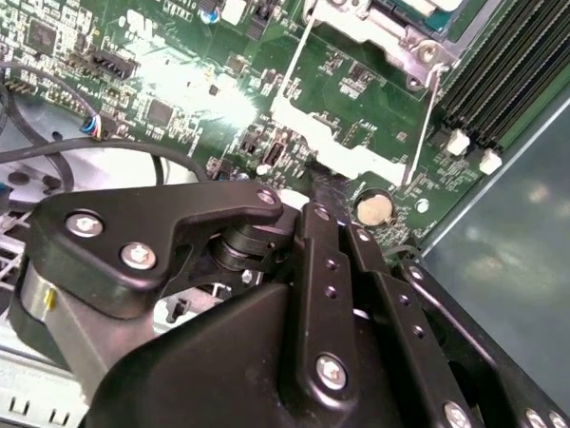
Looking through the camera, the spot at (403, 287) is about 100 mm away.
The spot at (111, 178) is at a depth of 222 mm.
The spot at (140, 298) sits 68 mm from the camera.
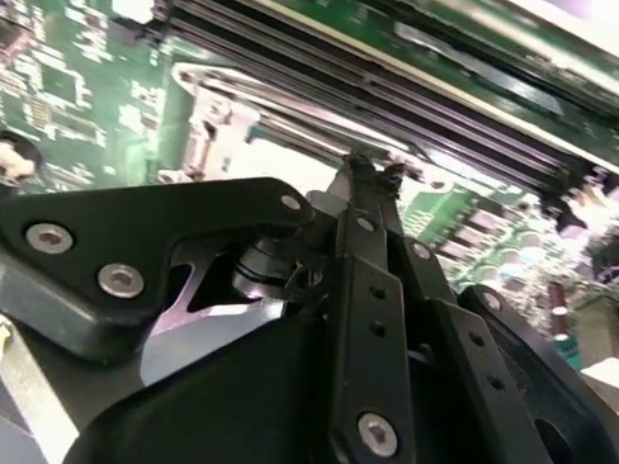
Looking through the camera, the spot at (397, 56) is about 112 mm away.
The spot at (95, 407) is at a depth of 67 mm.
The spot at (513, 160) sits 162 mm from the camera.
